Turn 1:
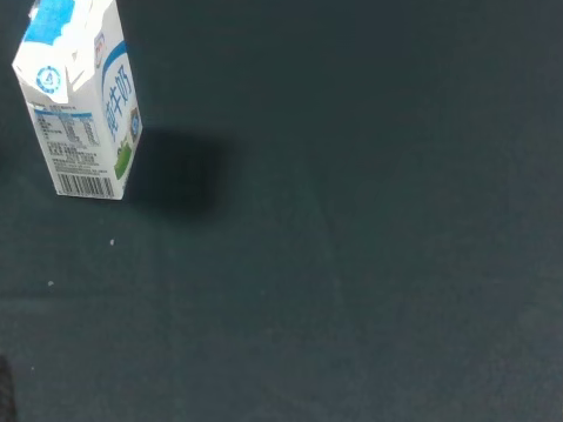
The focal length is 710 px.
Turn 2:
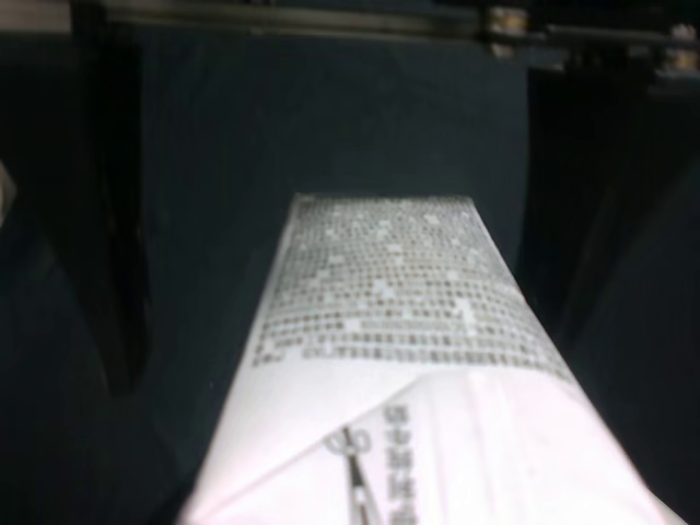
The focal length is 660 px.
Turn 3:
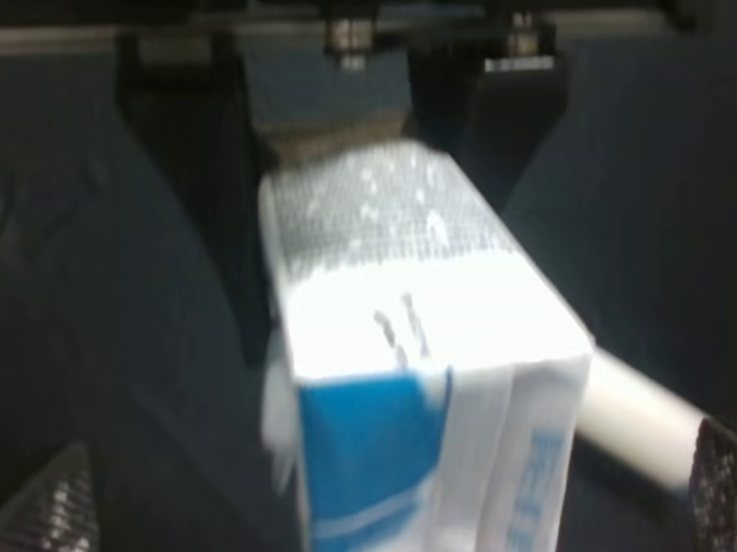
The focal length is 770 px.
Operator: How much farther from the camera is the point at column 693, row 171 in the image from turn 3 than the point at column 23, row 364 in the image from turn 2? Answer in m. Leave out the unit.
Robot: 0.156
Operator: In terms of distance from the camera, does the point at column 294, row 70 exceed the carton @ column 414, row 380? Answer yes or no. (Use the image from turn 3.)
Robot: yes
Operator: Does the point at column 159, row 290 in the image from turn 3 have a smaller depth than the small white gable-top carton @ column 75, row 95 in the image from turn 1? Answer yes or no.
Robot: no
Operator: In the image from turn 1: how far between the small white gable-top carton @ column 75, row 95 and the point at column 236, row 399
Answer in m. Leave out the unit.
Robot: 0.180
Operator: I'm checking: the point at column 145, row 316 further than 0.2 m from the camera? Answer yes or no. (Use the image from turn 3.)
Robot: yes
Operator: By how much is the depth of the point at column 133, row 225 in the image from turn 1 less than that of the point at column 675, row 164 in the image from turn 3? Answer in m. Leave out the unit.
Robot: 0.093
